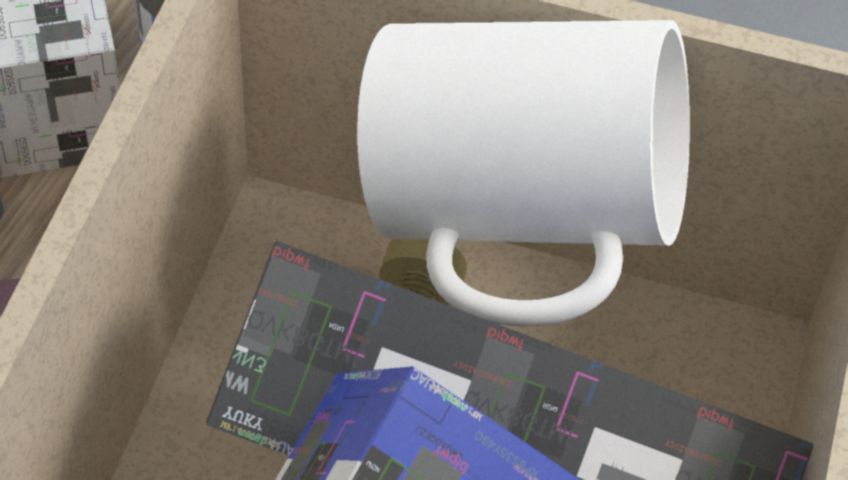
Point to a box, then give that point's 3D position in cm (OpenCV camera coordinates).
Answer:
[485, 368], at (2.2, 4.7, 67.6)

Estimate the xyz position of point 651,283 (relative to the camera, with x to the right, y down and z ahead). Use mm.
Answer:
(107, 20, 874)

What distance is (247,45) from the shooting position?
824 mm

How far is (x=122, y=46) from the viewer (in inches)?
37.42

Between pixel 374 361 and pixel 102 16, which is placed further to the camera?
pixel 102 16

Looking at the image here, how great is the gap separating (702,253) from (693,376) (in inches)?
2.21

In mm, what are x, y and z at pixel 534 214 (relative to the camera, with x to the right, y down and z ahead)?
(42, -10, 702)

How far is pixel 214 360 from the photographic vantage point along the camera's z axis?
2.751 ft

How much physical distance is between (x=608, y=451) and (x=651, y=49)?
149mm

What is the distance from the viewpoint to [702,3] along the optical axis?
1.252 m

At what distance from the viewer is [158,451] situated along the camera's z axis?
2.657 feet

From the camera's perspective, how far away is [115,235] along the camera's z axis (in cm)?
71.6

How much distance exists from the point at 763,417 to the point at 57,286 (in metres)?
0.336

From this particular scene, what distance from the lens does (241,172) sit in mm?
887

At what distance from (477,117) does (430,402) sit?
0.150 meters

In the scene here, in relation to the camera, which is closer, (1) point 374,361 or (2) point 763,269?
(1) point 374,361

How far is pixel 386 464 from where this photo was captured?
572mm
